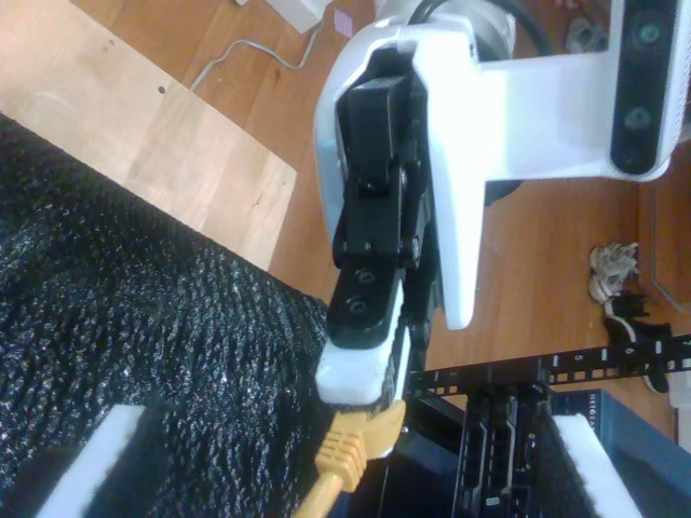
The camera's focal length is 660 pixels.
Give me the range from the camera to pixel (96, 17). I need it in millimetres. about 1722 mm
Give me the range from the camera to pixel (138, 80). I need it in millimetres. about 670 mm
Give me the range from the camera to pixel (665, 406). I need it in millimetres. about 3754 mm
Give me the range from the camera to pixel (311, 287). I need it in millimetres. about 2099 mm
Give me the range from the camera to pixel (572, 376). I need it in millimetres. about 586 mm
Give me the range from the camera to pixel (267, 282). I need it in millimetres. about 594 mm
